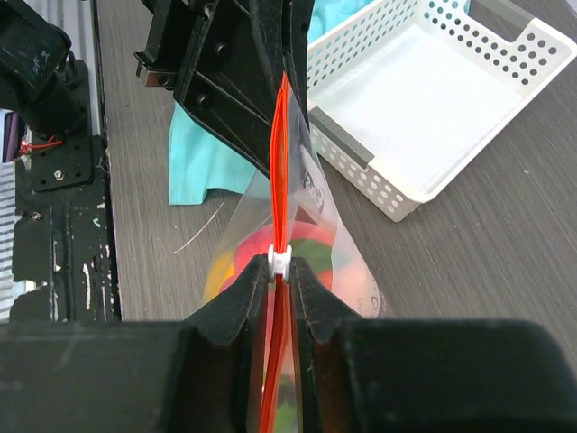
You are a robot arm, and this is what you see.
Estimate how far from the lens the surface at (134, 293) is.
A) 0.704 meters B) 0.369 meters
B
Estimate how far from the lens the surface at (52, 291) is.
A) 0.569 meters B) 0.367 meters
B
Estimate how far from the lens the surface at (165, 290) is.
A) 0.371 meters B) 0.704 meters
A
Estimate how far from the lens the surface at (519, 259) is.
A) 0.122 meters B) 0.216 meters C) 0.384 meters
C
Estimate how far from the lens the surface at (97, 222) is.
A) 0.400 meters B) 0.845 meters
A
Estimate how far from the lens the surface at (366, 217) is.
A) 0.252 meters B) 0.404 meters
B
